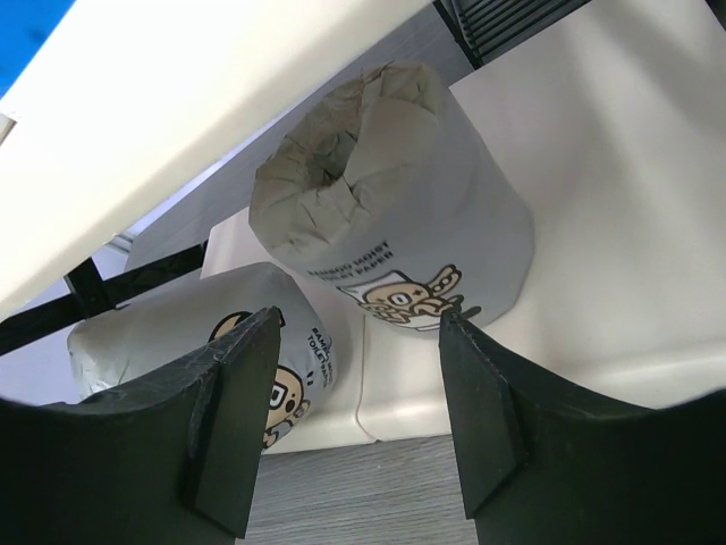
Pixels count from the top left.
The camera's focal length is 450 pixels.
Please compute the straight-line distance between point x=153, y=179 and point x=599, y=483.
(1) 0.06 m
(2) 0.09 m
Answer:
2
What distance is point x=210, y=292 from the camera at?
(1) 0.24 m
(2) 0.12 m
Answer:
1
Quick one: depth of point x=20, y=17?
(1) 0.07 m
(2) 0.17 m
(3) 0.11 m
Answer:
3
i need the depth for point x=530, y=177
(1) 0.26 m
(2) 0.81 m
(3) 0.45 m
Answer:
1
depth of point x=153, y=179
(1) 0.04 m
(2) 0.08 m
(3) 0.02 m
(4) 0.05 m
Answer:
2
